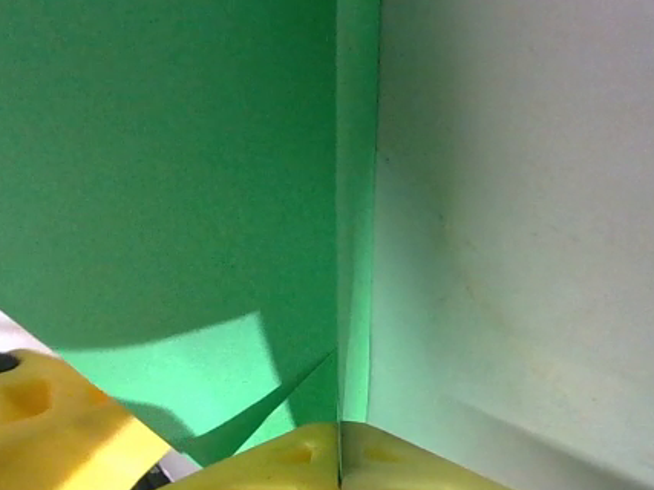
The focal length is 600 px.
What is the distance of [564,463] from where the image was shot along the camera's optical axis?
0.297 feet

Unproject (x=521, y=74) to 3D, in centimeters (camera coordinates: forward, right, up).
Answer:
(7.2, 2.3, 2.1)

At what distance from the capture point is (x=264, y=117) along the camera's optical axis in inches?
3.43

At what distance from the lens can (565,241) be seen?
76 millimetres

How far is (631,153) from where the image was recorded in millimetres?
64

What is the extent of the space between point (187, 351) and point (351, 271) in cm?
3.6

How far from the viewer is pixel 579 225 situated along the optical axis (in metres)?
0.073

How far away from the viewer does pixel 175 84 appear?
0.284 feet

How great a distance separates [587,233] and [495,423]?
42 mm

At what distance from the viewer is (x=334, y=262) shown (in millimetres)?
96

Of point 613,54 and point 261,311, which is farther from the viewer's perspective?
point 261,311

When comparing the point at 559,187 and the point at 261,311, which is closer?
the point at 559,187

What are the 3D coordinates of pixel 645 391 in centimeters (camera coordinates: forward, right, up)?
(7.4, 4.0, -1.8)

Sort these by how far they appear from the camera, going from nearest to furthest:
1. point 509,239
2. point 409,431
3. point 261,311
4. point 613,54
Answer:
point 613,54, point 509,239, point 261,311, point 409,431

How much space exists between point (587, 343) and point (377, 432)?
0.102ft

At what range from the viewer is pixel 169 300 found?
0.105m

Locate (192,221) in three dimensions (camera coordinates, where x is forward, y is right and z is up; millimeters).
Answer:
(97, -22, 4)

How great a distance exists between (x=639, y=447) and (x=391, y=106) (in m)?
0.059

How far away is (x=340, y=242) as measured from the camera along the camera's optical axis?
9.3 centimetres

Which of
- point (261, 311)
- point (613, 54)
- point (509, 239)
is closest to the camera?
point (613, 54)

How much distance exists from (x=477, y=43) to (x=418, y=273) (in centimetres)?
4.1

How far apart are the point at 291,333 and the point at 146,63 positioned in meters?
0.050
